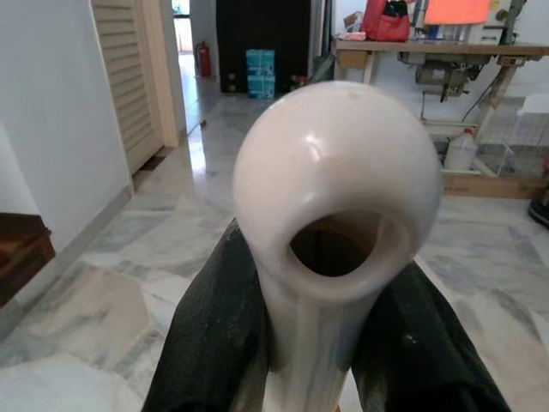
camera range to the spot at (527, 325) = 106.4 centimetres.
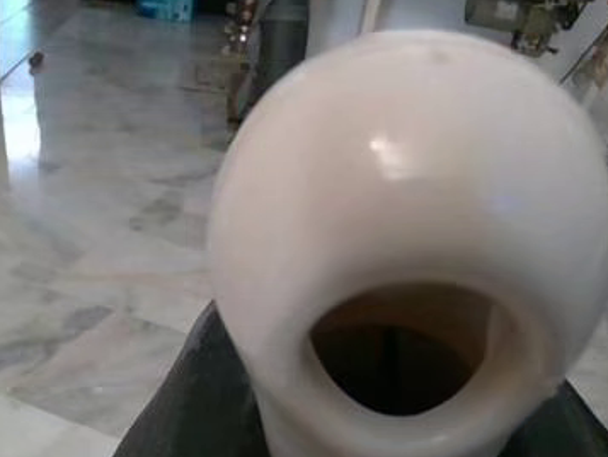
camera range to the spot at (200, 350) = 7.0 centimetres.
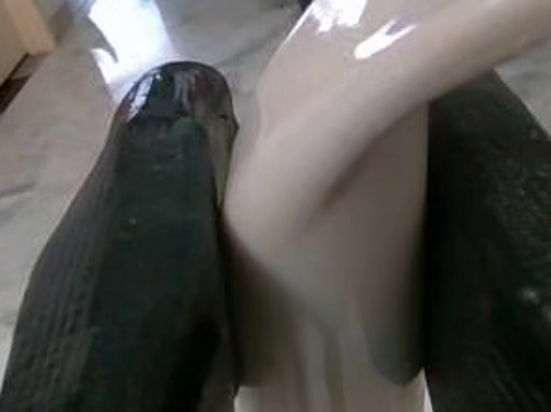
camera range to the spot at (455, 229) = 6.6 centimetres.
